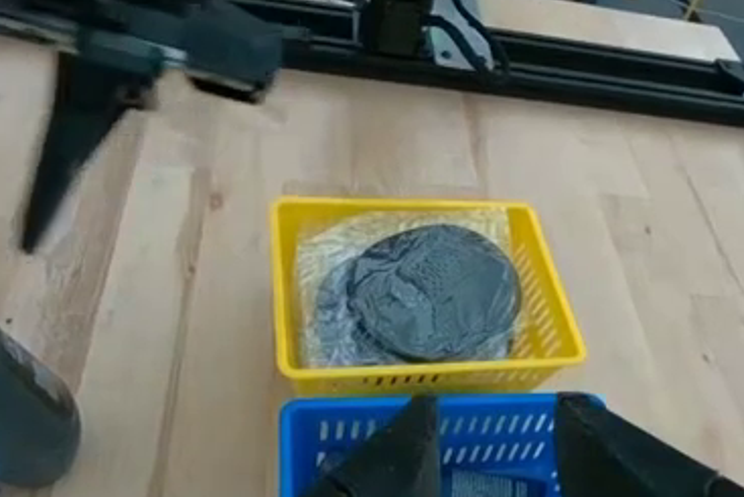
Q1. Is the blue tray near (497, 427) less than 0.52 m away from the gripper tips or not? Write 1 for yes and 0 for no.
A1. 1

Q2. Is the dark bottle less than 0.4 m away from the gripper tips or not? Write 1 for yes and 0 for no.
A2. 1

Q3. Is the yellow tray near (546, 345) less than 0.1 m away from the gripper tips or not? Write 1 for yes and 0 for no.
A3. 0

